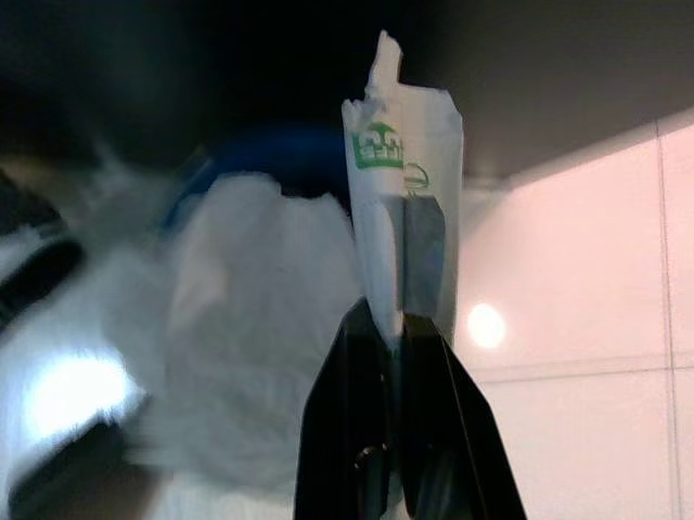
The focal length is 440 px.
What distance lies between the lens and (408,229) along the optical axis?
0.103 m

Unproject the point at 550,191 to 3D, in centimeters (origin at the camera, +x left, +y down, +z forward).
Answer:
(-37.3, -11.7, 80.6)

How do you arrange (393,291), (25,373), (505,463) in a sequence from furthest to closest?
(25,373) > (393,291) > (505,463)

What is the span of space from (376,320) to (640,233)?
92.2 cm

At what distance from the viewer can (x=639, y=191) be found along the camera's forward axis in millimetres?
829

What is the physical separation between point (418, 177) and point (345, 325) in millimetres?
42

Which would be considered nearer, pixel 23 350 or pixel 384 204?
pixel 384 204

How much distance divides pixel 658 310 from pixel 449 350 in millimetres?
926

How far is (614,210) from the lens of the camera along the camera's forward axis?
0.824m

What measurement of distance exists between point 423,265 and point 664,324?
0.922 meters

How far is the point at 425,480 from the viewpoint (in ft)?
0.231

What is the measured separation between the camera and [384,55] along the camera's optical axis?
116 millimetres

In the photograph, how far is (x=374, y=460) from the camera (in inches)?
2.68

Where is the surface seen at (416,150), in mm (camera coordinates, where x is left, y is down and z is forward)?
(-17, -26, 110)

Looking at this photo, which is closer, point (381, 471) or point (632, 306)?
point (381, 471)

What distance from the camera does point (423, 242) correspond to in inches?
4.10

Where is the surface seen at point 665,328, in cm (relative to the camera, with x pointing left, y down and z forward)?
(-59.1, 13.7, 81.4)

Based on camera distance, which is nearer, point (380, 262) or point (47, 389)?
point (380, 262)

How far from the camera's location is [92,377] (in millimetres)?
658

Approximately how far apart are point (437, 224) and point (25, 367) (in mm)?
755

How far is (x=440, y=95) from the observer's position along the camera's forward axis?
120 mm

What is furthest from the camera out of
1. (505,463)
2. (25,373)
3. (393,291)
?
(25,373)

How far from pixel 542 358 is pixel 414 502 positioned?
785mm
